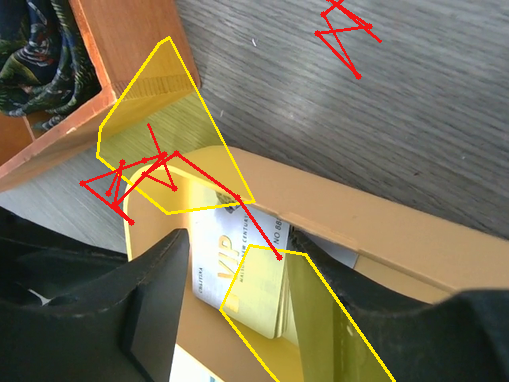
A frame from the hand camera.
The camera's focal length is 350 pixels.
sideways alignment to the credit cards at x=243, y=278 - 0.004 metres to the right.
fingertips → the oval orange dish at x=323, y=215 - 0.048 metres.
